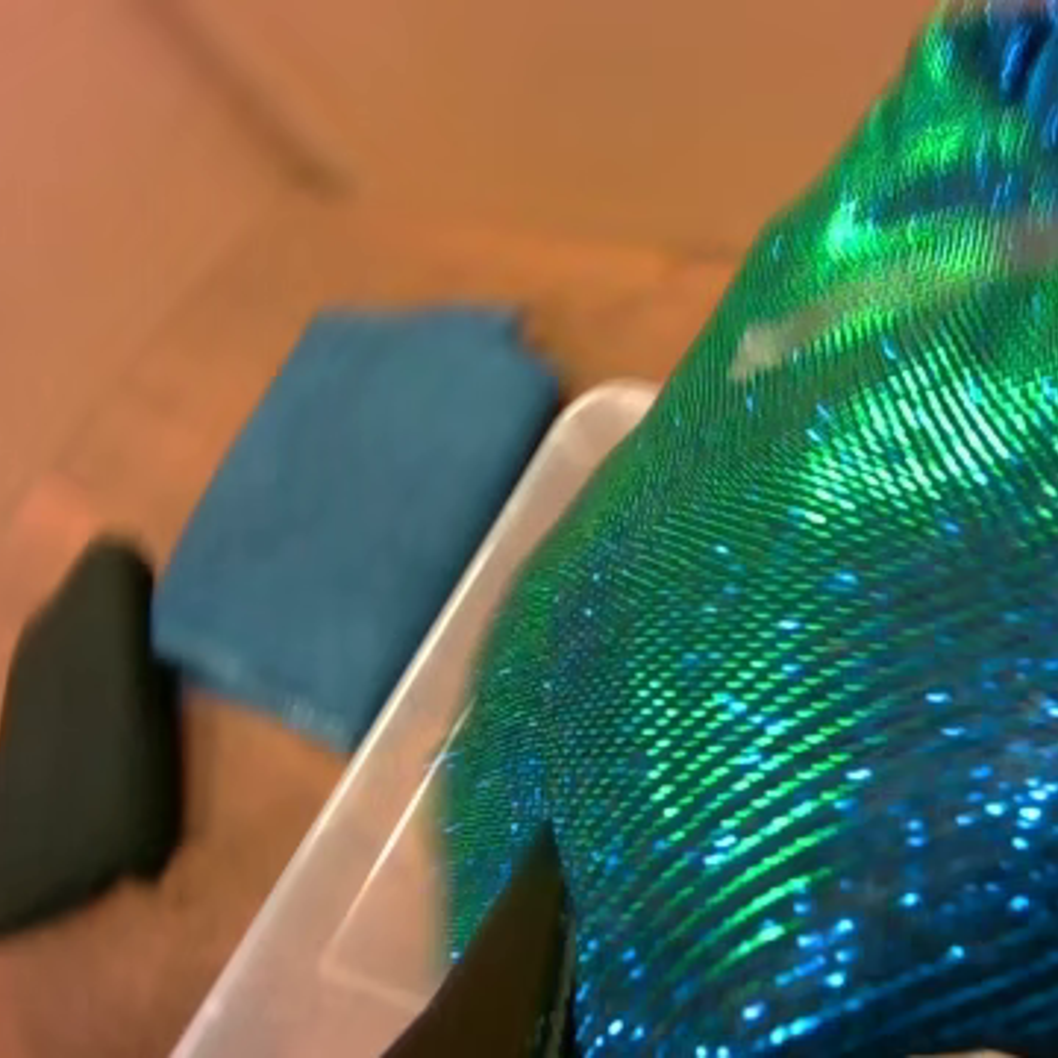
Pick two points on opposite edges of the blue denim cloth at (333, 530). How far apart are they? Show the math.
True span ≈ 29.8 cm
Opposite edges: (233, 698), (466, 310)
Span in the image = √((466 - 233)² + (698 - 310)²) = 453 px
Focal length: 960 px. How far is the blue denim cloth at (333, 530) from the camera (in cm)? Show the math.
Depth = focal length · true span / span in the image = 960 · 29.8 / 453 = 63.2 cm
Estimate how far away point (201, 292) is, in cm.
95.5
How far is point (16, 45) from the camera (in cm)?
79.3
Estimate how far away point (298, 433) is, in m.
0.668
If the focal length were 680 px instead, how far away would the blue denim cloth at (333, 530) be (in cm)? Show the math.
Depth = focal length · true span / span in the image = 680 · 29.8 / 453 = 44.7 cm
